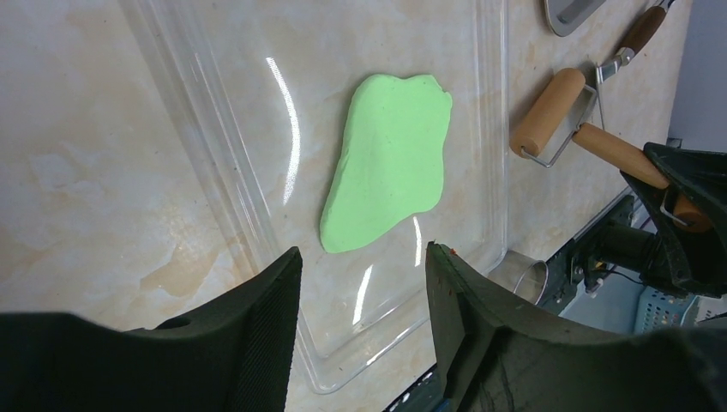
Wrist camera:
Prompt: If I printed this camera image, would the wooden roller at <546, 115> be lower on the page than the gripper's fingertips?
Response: no

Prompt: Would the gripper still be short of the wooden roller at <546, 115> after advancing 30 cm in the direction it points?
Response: no

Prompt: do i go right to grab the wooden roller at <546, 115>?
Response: yes

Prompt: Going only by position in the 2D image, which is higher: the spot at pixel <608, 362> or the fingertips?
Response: the fingertips

